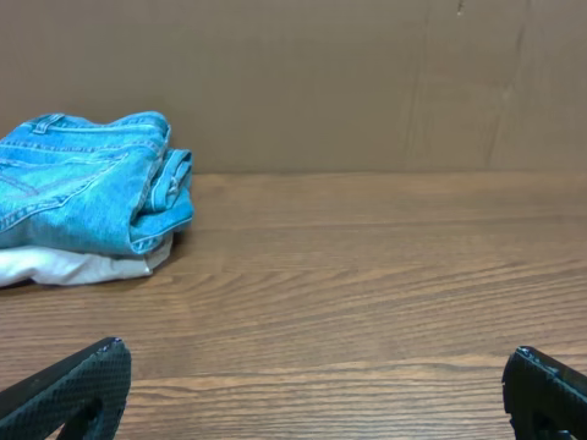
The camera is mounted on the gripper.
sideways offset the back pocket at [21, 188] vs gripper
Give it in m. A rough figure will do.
Estimate: 0.30 m left.

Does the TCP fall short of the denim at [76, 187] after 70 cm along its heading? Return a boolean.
False

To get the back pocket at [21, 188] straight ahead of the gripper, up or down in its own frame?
Shift down.

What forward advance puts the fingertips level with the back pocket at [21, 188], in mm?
That'd be 290 mm.

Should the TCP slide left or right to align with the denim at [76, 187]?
Easy: left.

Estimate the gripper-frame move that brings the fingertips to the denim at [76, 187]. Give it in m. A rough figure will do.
Move 0.23 m left, 0.06 m down and 0.27 m forward.

